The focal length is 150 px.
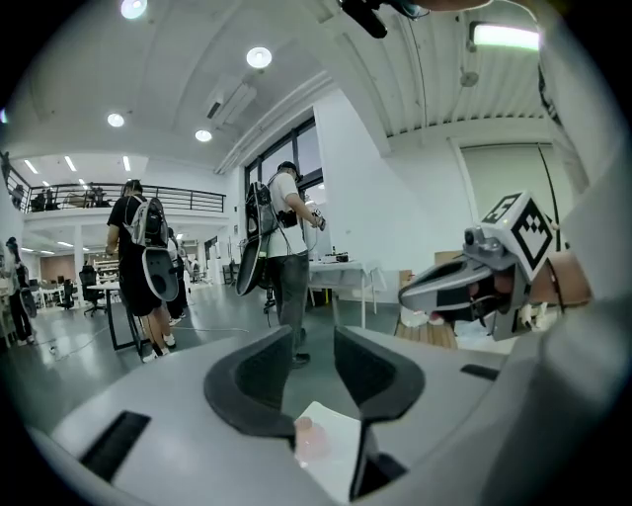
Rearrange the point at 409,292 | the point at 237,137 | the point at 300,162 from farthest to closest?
the point at 237,137
the point at 300,162
the point at 409,292

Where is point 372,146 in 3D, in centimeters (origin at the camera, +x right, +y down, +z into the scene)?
(102.9, -192.3, 227.4)

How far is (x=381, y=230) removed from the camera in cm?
235.4

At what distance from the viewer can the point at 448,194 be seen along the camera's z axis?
171.2 cm

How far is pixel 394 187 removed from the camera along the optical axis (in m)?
2.169

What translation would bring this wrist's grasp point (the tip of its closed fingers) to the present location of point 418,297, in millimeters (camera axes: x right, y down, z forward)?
(113, 0, 43)

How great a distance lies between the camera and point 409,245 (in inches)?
83.43

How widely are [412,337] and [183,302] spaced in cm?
423.4

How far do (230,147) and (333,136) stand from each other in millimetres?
4659

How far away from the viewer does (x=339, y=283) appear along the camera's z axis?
1963 mm

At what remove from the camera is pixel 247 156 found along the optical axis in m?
4.601

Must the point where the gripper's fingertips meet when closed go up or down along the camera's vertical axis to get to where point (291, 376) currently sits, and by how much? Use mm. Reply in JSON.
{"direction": "down", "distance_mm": 905}

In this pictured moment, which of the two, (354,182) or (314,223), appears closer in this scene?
(314,223)

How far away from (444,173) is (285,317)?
2.869 metres

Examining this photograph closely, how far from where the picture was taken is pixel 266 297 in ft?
10.391

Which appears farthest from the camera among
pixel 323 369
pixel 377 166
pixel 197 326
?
pixel 377 166

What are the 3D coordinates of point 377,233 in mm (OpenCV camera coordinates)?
(1040, -321, 2393)

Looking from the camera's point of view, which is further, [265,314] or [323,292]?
[323,292]

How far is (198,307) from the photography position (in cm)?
256.1

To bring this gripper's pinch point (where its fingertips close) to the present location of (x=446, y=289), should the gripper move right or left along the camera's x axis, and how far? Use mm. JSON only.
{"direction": "right", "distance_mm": 131}

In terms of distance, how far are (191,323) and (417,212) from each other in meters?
3.943

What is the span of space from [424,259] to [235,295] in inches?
163.34

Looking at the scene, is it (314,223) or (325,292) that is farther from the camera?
(325,292)

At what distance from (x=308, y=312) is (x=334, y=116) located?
4036 millimetres

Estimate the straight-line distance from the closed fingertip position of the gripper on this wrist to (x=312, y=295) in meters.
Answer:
2.484

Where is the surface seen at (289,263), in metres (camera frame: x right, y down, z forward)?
(-0.192, 0.078, 1.085)

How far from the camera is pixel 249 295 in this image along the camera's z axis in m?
3.411
